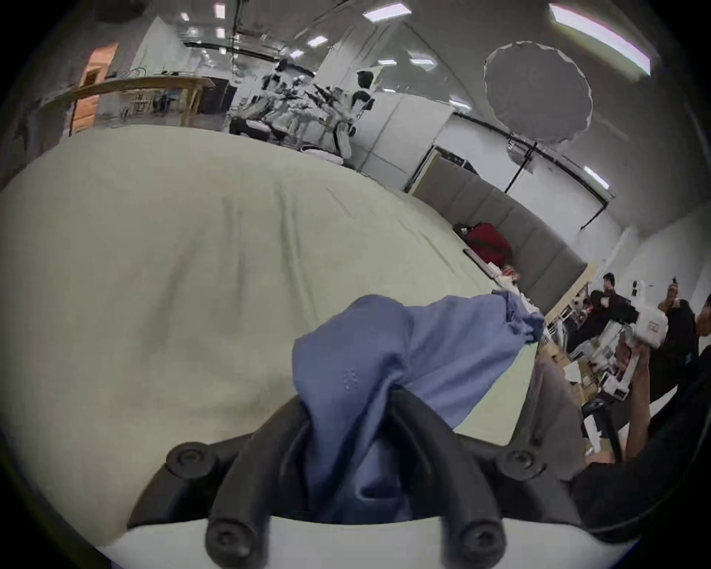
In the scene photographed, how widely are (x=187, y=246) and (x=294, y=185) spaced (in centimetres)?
29.5

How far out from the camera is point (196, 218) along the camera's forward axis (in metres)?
0.176

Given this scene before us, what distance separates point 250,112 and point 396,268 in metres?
3.805

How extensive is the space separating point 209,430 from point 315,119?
4168 mm

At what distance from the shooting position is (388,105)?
2666mm

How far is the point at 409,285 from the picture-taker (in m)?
0.286

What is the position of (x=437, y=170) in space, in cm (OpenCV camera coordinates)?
(53.3, -74.1, 117.2)

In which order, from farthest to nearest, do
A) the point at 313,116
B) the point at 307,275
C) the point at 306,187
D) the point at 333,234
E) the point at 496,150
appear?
the point at 496,150 > the point at 313,116 > the point at 306,187 > the point at 333,234 > the point at 307,275

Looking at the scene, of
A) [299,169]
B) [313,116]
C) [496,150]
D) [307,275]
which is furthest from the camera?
[496,150]

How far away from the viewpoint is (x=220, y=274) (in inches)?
5.73

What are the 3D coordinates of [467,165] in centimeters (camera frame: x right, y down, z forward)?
(224.7, -241.5, 340.4)

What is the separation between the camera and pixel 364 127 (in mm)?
3127

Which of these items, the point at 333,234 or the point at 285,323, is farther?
the point at 333,234

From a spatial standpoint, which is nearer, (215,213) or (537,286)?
(215,213)

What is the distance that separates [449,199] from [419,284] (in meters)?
1.068

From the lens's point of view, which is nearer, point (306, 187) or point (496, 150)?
point (306, 187)

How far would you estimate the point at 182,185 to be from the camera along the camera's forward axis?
0.684 ft

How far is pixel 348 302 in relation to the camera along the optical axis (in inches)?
7.77

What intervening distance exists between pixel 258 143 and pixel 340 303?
79.4 cm

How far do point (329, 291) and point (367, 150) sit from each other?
3.695 meters

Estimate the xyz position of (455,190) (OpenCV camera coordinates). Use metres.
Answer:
(0.594, -0.564, 1.081)

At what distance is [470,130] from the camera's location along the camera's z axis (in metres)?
5.215

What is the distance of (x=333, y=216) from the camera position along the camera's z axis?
348 mm
